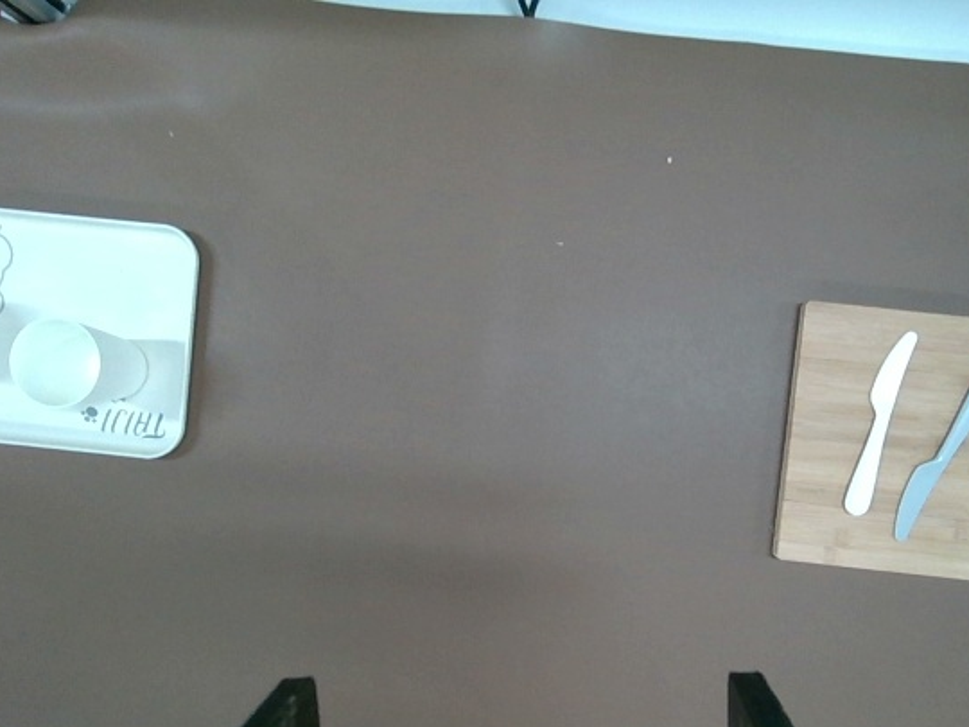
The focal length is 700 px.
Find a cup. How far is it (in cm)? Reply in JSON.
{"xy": [65, 363], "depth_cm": 60.2}
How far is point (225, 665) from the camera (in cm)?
66.6
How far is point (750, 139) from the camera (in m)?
0.639
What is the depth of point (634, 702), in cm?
65.8
